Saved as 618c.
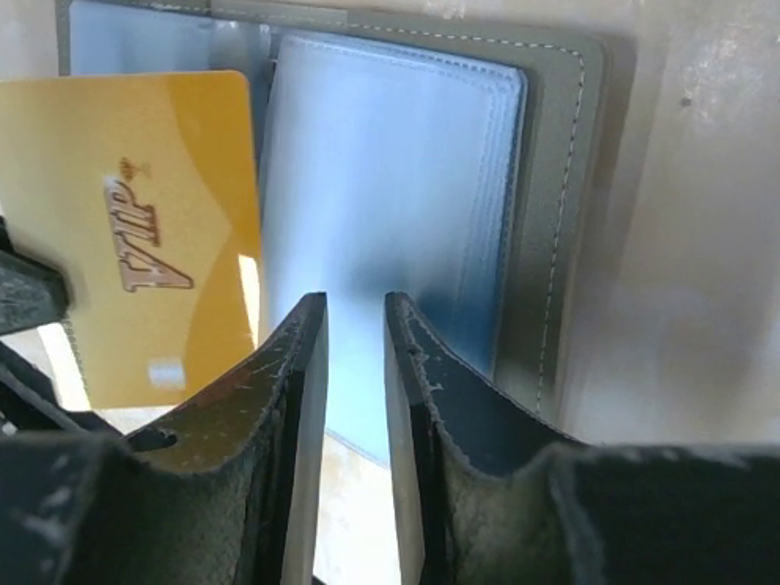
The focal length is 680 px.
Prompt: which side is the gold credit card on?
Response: left

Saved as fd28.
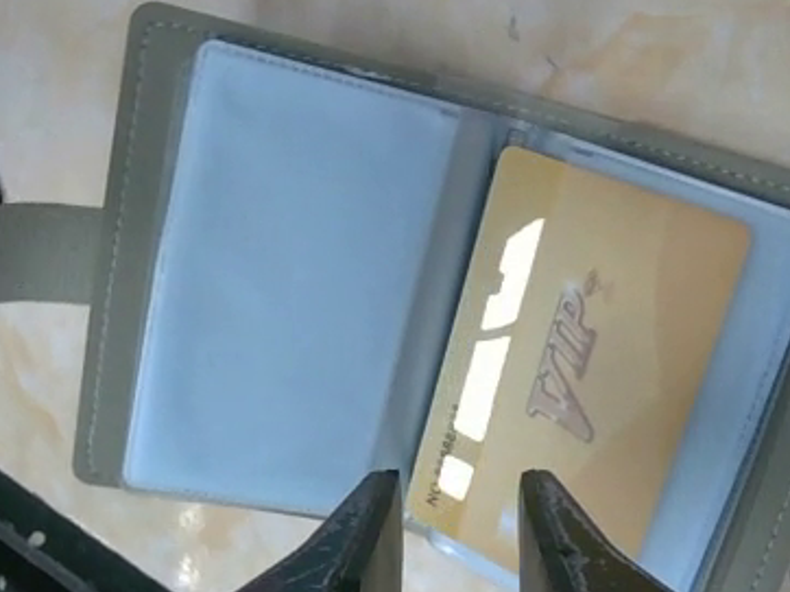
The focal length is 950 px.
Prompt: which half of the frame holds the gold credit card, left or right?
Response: right

